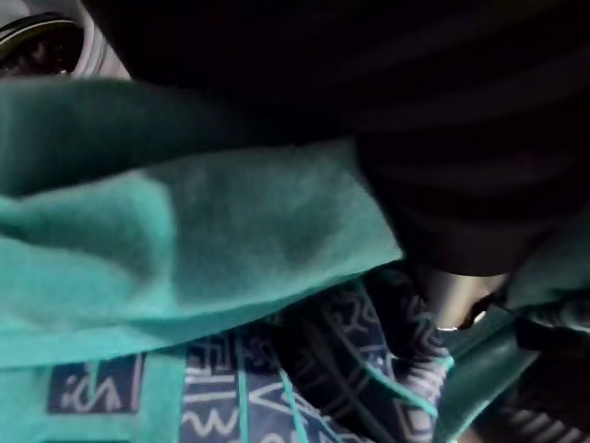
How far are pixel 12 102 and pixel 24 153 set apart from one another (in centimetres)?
2.8

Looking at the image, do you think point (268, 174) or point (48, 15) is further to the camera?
point (48, 15)

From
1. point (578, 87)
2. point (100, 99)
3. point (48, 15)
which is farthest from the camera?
point (48, 15)

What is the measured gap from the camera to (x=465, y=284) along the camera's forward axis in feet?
0.326

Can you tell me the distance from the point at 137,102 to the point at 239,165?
31 mm

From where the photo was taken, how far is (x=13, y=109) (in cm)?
7.3

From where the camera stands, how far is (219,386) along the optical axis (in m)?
0.062

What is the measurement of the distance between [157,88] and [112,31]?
2.10 inches

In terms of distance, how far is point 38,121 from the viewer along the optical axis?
0.227 feet

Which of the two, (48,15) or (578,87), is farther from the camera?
(48,15)

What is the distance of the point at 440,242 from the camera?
76 millimetres

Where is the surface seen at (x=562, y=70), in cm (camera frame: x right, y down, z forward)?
(4.2, -2.6, 4.5)

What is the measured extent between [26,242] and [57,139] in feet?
0.096

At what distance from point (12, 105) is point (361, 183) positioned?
0.313 ft

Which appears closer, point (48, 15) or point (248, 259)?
point (248, 259)

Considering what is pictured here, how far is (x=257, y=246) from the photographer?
62 mm

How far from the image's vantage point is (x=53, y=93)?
0.074 metres

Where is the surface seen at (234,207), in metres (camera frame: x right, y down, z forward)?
(-0.015, -0.005, 0.060)

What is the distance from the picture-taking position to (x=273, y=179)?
0.063 m

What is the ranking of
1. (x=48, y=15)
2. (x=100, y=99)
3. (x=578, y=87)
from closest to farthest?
1. (x=578, y=87)
2. (x=100, y=99)
3. (x=48, y=15)

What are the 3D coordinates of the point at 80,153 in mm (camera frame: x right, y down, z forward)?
(-50, -18, 64)

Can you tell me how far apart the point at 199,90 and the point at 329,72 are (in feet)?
0.144

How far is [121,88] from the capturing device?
7.1cm
